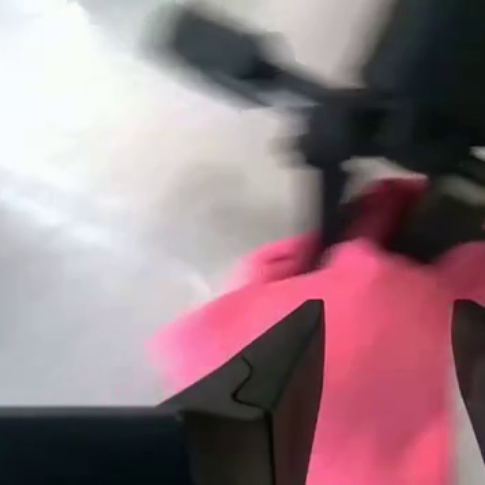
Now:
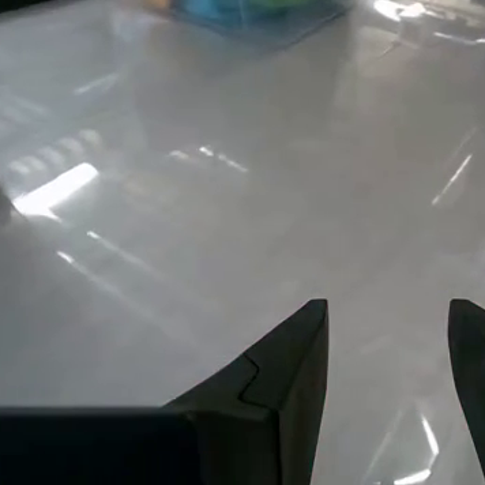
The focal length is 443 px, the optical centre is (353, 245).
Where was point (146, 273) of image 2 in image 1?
[87, 238]
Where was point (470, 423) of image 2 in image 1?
on the gripper
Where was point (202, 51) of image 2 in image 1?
out of view
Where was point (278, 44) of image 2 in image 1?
out of view
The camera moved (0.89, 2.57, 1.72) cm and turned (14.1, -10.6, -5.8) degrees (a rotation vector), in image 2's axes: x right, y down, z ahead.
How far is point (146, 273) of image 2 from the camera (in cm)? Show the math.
Match in image 1: (87, 238)
Lens distortion: small
With the camera's turn undone = (87, 238) rotated by (-14.1, 10.6, 5.8) degrees = (181, 323)
Shift in y = 323 - 273 = 50 px
Pixels from centre = 323 - 245 = 78 px
Depth = (focal length * move down - pixels from centre * move ahead) / shift = (443 * 2.57 - 78 * 1.72) / 50 = (1138.51 - 134.16) / 50 = 1004.35 / 50 = 20.1 cm
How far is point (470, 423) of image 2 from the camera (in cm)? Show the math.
Match in image 1: it moves with the camera, so can't triangulate
Depth ~ 9.1 cm
